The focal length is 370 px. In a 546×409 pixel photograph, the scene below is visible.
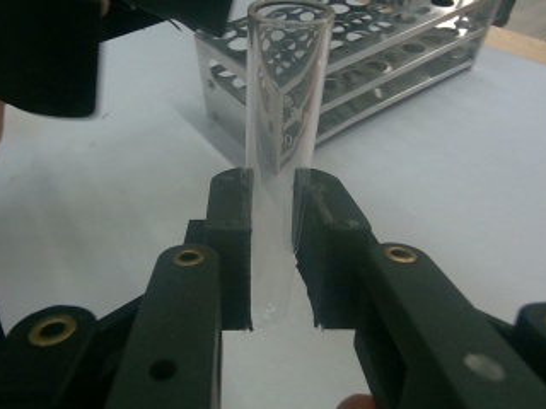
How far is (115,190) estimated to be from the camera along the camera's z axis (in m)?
0.270

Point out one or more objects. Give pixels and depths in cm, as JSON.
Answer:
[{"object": "white worktop", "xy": [483, 171], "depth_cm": 28.1}]

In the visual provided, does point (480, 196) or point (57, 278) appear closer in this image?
point (57, 278)

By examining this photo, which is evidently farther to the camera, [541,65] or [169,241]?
[541,65]

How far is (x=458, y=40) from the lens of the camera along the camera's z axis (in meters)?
0.328

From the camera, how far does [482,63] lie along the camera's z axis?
38.2cm

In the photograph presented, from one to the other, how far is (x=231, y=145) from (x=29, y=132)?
0.608 feet

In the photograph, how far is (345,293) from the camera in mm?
81

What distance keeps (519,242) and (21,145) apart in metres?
0.383

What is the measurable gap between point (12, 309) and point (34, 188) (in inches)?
4.07

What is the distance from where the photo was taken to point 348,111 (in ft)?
0.975

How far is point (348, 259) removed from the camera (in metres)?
0.078

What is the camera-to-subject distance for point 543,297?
0.215 meters

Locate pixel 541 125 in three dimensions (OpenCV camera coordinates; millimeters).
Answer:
(218, -65, 317)

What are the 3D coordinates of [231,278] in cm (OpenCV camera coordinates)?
(-0.9, 1.6, 7.8)

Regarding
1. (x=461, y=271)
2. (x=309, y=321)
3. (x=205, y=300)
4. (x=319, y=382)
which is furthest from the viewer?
(x=461, y=271)

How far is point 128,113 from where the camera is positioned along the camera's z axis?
334mm

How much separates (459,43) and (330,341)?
282 mm
